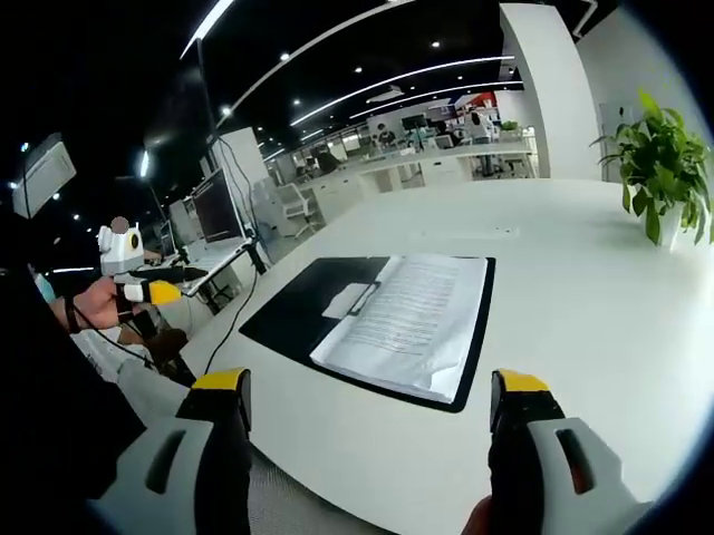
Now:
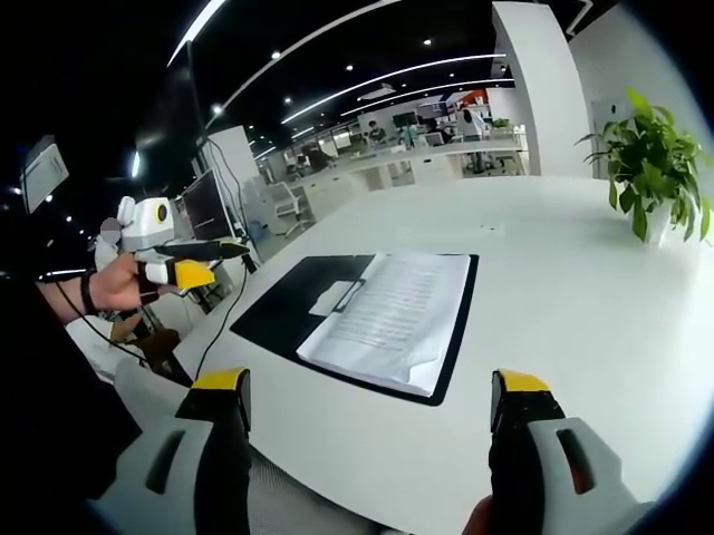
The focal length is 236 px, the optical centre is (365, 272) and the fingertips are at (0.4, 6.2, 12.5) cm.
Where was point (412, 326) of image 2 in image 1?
[431, 330]
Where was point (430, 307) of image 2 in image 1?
[449, 310]
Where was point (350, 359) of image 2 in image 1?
[368, 364]
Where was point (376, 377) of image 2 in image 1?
[395, 383]
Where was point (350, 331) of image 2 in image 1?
[366, 335]
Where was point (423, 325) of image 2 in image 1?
[442, 329]
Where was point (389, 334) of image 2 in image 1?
[408, 339]
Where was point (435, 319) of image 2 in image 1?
[455, 323]
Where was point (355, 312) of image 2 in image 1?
[371, 315]
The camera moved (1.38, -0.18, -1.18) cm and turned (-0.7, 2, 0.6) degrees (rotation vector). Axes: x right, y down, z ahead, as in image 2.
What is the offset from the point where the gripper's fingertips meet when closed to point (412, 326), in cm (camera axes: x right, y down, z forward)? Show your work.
Match in image 1: (431, 330)
Lens distortion: too large to triangulate
Depth by eye: about 32.8 cm
Right of the camera: about 6.7 cm
Down from the camera: about 7.6 cm
From the fingertips = (right, down, depth) - fingertips = (6.7, 7.6, 32.8) - (0.4, 6.2, 12.5) = (6.3, 1.4, 20.3) cm
Between the fingers? no
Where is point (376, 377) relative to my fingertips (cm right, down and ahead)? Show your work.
Match in image 1: (395, 383)
Lens distortion: too large to triangulate
Depth by eye: about 26.6 cm
Right of the camera: about 1.3 cm
Down from the camera: about 12.7 cm
From the fingertips = (right, down, depth) - fingertips = (1.3, 12.7, 26.6) - (0.4, 6.2, 12.5) = (0.9, 6.5, 14.1) cm
Between the fingers? no
